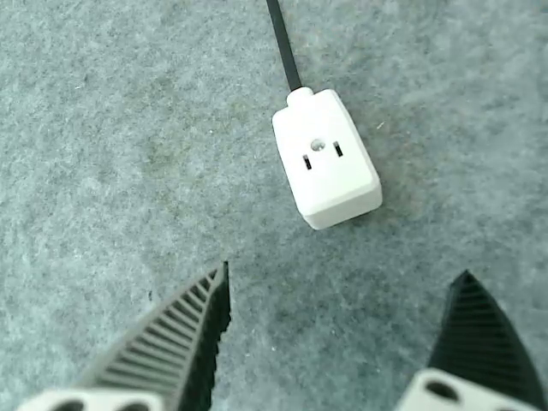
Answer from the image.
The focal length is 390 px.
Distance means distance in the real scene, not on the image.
Straight-line distance, the point at (225, 72) to the point at (457, 201): 11.9 centimeters.
Of the point at (66, 271) and the point at (246, 259), the one nearer the lens is the point at (246, 259).
The camera depth at the point at (125, 104) is 20.2 centimeters.
The 3D distance between the point at (396, 55) and the point at (246, 259) comes to 10.6 centimeters.
The camera is separated from the point at (251, 245) by 16.2 centimeters.
